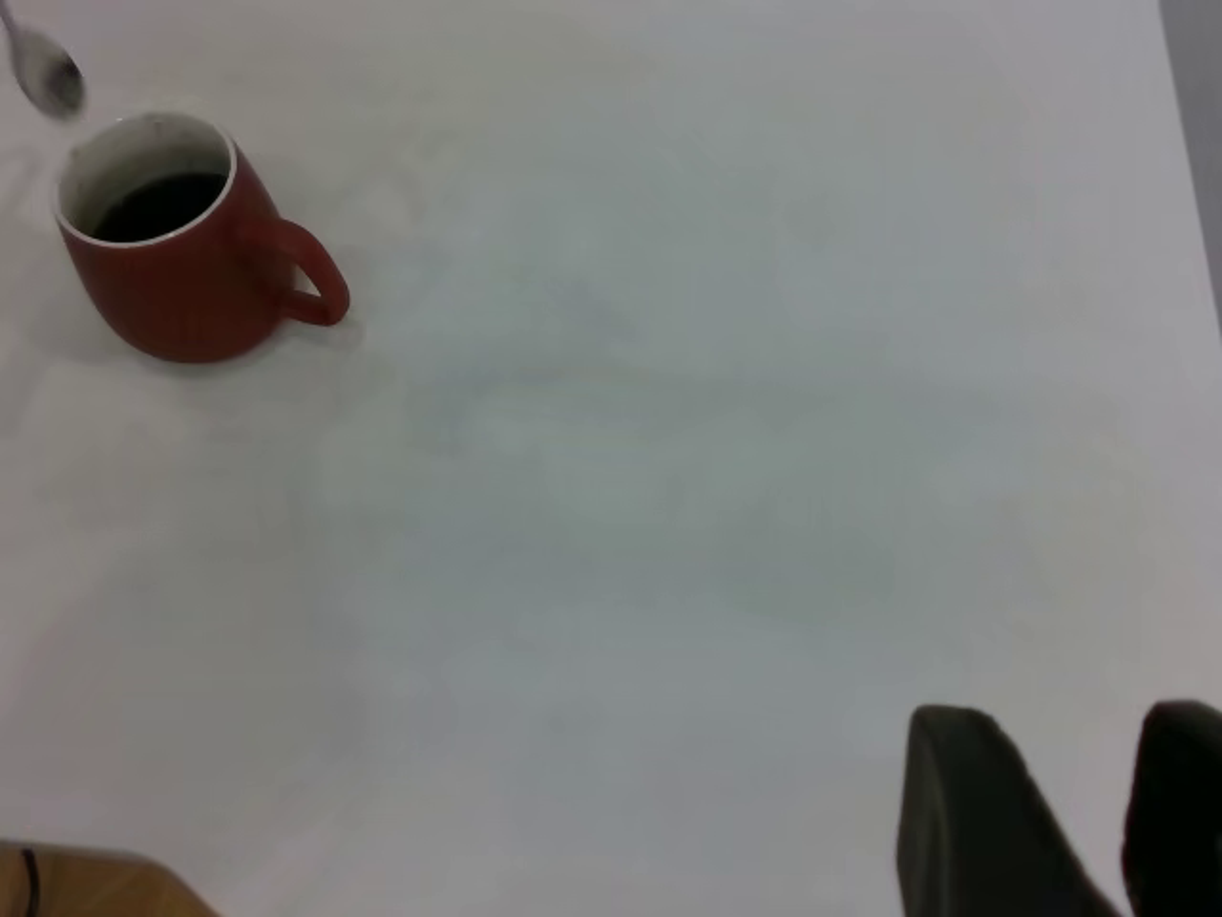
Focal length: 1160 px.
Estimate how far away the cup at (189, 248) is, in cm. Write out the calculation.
Real span ≈ 9.9 cm
Endpoints: (105, 320), (263, 187)
Span in pixels = √((263 - 105)² + (320 - 187)²) = 207 px
Distance from the camera = focal length × real span / span in pixels = 1160 × 9.9 / 207 = 55.5 cm
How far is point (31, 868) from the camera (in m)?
0.451
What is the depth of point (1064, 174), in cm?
62.4
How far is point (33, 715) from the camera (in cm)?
48.1
